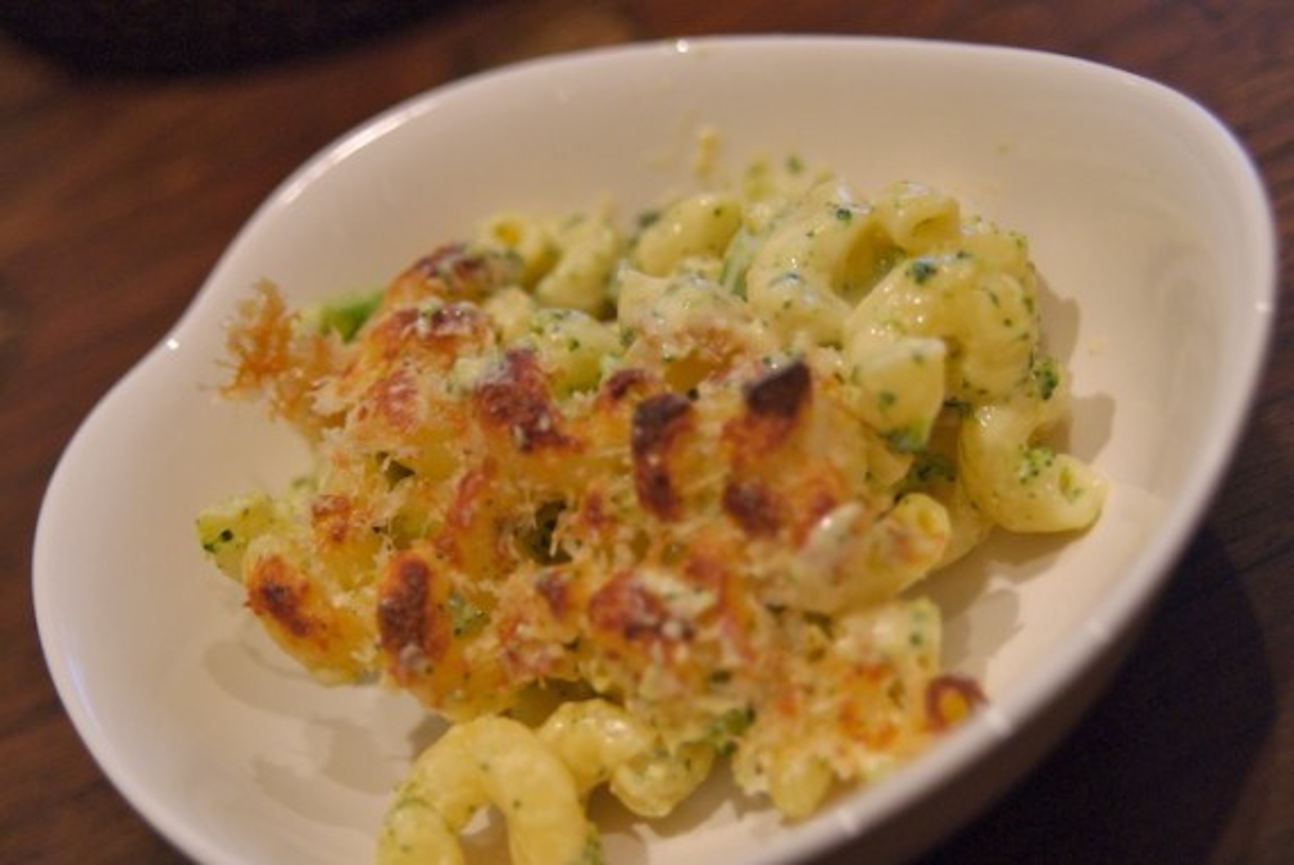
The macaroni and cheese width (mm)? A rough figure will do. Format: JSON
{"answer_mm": 115}
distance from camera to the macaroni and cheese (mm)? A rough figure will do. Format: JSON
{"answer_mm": 256}
